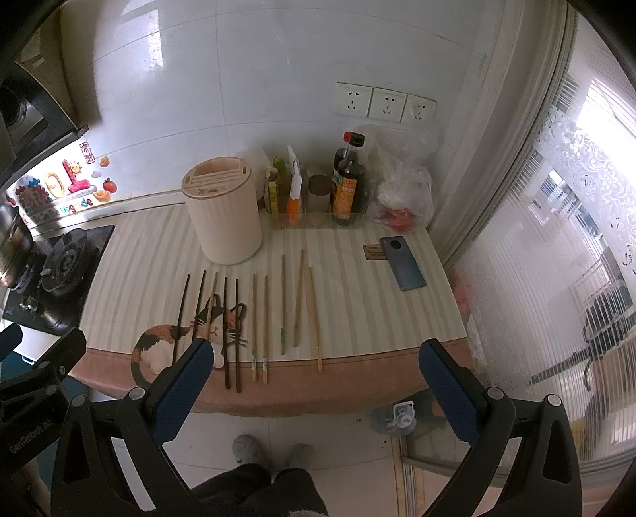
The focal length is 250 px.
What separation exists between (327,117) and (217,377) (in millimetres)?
543

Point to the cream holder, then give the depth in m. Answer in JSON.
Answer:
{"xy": [223, 211], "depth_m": 0.365}

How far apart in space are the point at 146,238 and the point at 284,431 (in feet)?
2.876

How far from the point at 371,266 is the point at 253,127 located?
1.291 ft

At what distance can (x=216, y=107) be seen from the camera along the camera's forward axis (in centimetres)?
39.6

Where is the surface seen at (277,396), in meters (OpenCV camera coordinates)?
(-0.065, 0.199, 0.349)

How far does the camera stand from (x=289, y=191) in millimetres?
471

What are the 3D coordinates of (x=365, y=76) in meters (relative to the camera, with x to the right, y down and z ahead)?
(0.096, -0.387, 0.371)

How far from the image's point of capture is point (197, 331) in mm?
392

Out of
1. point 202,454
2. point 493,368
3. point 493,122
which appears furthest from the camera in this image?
point 202,454

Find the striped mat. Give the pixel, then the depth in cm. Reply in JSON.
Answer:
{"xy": [358, 302], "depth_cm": 45.5}

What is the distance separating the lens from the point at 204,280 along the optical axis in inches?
17.84

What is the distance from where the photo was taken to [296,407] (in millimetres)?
357

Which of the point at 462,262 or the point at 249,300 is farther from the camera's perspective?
the point at 462,262

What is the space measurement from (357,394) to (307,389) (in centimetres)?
8.1

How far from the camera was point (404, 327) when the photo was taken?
434 millimetres

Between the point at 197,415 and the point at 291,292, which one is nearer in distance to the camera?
the point at 291,292

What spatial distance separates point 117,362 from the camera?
331mm

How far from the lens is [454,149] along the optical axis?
0.456 meters
